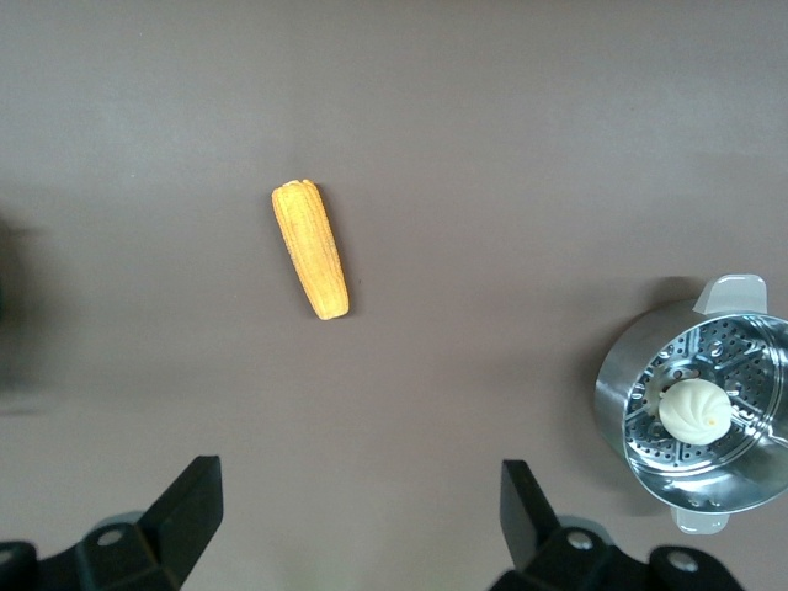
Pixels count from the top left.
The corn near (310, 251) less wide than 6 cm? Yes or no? Yes
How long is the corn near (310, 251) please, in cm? 15.5 cm
